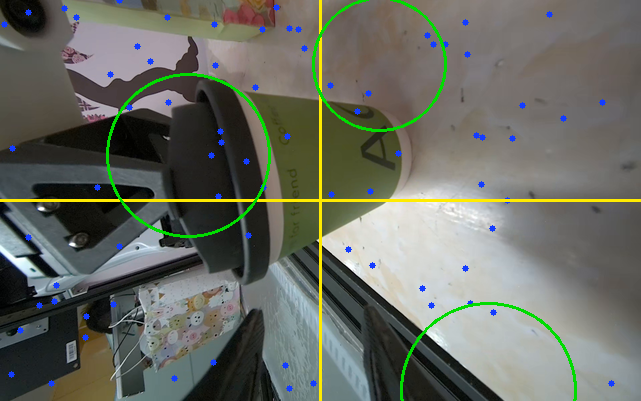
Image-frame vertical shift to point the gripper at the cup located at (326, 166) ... up
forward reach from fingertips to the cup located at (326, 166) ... 1 inch
